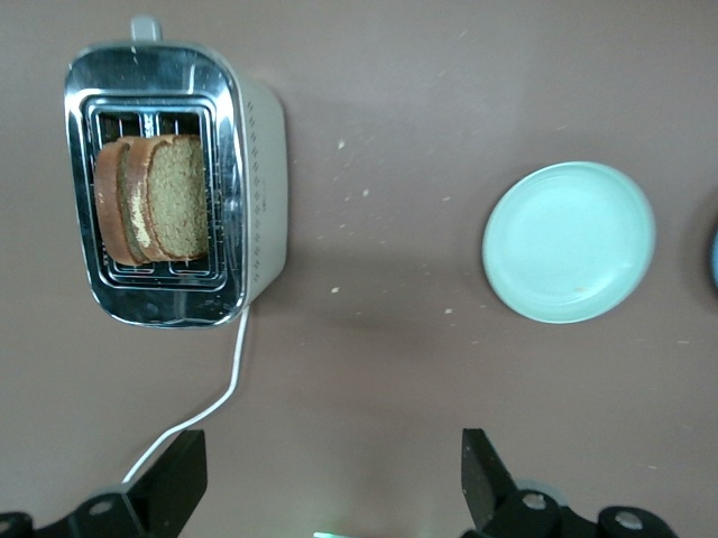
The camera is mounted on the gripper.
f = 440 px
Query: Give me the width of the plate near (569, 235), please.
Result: Around 0.208m, I'd say.
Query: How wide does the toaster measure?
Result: Looks like 0.213m.
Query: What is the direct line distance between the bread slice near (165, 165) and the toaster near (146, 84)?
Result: Close to 0.071m.
